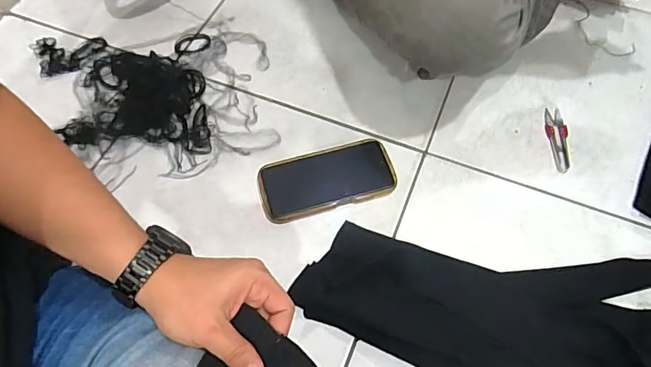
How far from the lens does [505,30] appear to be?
43.1 cm

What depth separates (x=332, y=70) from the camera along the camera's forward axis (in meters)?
0.67

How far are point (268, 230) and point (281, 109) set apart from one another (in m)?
0.18

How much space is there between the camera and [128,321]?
13.32 inches

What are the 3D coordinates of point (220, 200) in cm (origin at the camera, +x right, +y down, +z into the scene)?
(-13.3, 2.2, 56.1)

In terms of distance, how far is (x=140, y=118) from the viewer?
0.61 m

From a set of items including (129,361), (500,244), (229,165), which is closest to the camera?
(129,361)

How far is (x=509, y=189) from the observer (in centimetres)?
57.0

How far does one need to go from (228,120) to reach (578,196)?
1.530 feet

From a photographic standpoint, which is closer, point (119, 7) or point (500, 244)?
point (500, 244)

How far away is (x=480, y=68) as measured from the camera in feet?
1.55

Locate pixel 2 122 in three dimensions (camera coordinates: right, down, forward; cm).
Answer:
(-22.3, -4.2, 30.8)

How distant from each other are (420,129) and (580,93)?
0.801 ft

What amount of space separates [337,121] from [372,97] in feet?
0.22

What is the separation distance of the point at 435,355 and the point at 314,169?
0.848 ft

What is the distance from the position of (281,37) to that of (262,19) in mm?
53

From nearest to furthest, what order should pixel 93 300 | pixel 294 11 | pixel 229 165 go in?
pixel 93 300 → pixel 229 165 → pixel 294 11

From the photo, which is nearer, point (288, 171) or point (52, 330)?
point (52, 330)

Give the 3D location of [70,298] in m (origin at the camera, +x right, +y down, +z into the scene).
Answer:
(-0.202, 0.091, 0.354)

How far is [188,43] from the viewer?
27.01 inches

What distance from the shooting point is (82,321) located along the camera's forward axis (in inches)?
13.32

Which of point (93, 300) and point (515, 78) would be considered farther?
point (515, 78)

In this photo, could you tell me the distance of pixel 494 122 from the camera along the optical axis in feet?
2.03
